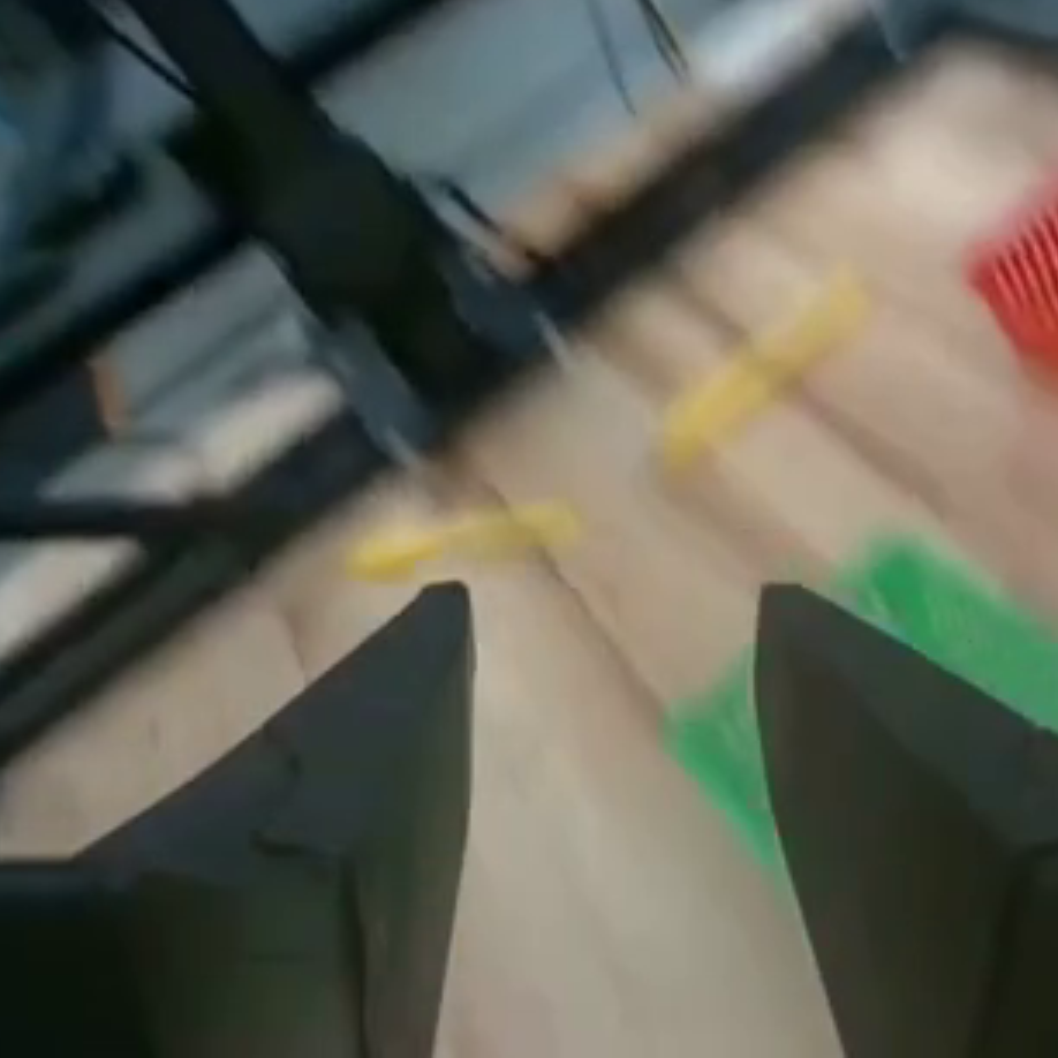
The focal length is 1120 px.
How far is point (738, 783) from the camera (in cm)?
38.0
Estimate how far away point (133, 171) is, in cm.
100.0
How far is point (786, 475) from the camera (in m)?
0.517
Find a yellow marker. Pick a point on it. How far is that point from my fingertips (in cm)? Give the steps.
Where the fingertips would meet: pixel (623, 634), depth ≈ 10.9 cm
Yellow marker: pixel (720, 402), depth ≈ 56.5 cm
Forward = object depth - fingertip depth = 56.5 - 10.9 = 45.6 cm
Right of the fingertips ≈ 9.4 cm
Down from the fingertips ≈ -3.9 cm
Distance = √(forward² + right² + down²) = √(45.6² + 9.4² + (-3.9)²) = 46.7 cm
